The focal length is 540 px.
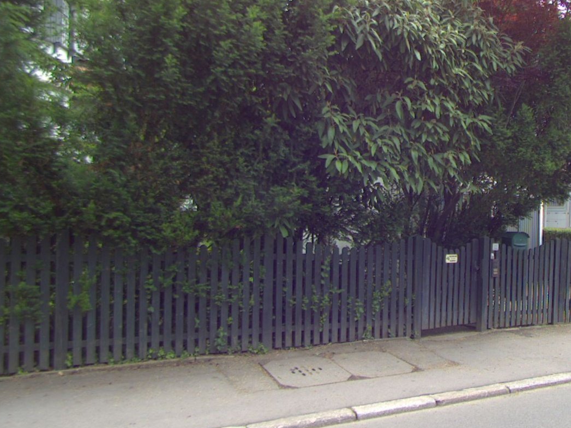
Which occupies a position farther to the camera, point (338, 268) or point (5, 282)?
point (338, 268)

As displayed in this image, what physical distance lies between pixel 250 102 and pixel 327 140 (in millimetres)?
957

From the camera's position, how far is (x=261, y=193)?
596 centimetres

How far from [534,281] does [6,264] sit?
6881mm

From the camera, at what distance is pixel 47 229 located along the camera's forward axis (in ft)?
18.7

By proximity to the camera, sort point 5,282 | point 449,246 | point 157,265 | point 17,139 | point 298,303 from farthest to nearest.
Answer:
point 449,246, point 298,303, point 157,265, point 5,282, point 17,139

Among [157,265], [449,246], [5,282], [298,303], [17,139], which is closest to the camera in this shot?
[17,139]

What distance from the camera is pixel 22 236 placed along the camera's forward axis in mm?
5550

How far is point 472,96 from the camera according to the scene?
6.34m

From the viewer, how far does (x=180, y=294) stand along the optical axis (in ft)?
19.7

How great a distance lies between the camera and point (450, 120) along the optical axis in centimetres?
643

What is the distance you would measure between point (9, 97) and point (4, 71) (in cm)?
21

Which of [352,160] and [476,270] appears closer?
[352,160]

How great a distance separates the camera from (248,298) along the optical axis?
625 centimetres

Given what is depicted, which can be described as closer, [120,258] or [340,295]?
[120,258]

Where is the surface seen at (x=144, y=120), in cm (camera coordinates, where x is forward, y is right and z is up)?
(542, -131, 86)

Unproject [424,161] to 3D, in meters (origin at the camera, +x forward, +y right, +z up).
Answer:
(6.49, 1.72, 0.64)

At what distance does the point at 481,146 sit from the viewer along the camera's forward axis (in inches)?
272

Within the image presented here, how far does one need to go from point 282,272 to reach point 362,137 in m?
1.80

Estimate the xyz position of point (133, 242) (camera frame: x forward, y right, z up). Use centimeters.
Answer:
(569, -149, -27)

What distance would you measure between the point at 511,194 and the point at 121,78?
5.49 metres

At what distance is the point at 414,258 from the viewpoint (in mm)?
7011

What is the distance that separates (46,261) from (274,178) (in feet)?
7.97
